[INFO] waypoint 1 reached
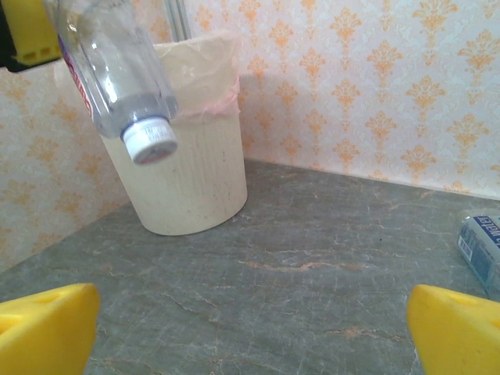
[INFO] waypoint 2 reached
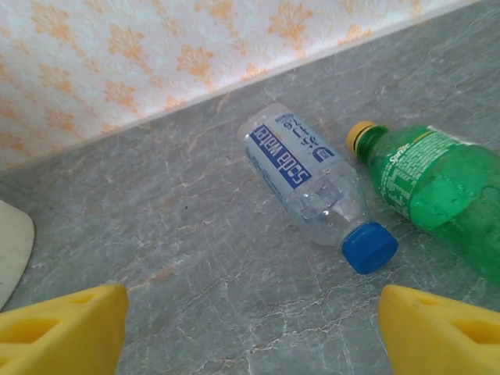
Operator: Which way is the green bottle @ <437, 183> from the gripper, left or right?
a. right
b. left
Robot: a. right
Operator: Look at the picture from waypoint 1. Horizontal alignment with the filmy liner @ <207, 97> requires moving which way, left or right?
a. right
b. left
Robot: b. left
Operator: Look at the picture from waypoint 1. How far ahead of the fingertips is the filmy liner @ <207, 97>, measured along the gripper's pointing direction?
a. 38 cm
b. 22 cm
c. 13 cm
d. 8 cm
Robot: a. 38 cm
